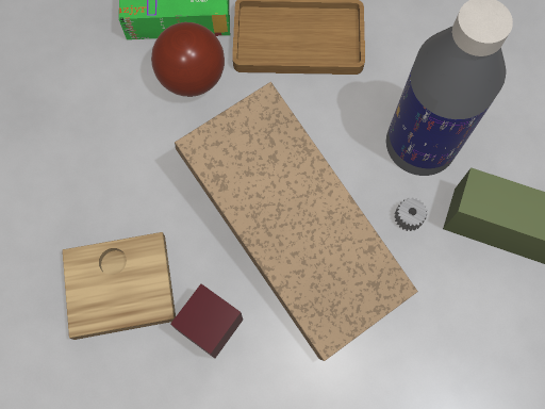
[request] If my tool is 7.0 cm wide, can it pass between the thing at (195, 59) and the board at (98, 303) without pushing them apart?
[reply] Yes.
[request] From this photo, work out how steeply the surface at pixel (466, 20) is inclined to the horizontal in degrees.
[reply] 0 deg.
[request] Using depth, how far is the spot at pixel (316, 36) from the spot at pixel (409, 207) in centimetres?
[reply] 16.8 cm.
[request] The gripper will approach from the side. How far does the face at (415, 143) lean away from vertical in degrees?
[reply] 0 deg.
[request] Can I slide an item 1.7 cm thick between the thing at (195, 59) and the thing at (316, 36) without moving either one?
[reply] No.
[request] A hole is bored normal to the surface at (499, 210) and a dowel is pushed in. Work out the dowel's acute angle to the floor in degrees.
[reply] 90 deg.
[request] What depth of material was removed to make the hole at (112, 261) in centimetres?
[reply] 0.7 cm.
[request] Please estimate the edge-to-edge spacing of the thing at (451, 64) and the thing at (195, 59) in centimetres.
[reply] 13.7 cm.
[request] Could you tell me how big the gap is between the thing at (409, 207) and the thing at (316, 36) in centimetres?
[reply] 11.8 cm.
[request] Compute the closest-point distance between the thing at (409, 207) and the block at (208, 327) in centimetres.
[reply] 13.6 cm.
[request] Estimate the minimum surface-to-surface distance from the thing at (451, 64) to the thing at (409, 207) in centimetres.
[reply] 2.4 cm.
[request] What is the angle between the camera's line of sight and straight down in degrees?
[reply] 19 deg.
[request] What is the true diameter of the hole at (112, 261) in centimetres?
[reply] 2.0 cm.
